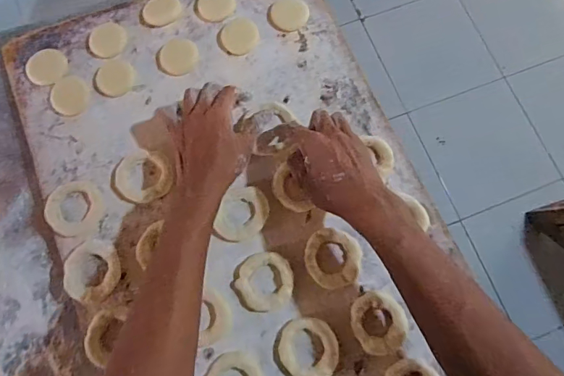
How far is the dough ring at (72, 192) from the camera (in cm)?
49.4
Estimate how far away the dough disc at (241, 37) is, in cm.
55.8
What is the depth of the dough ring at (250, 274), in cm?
47.3
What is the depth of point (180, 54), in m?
0.550
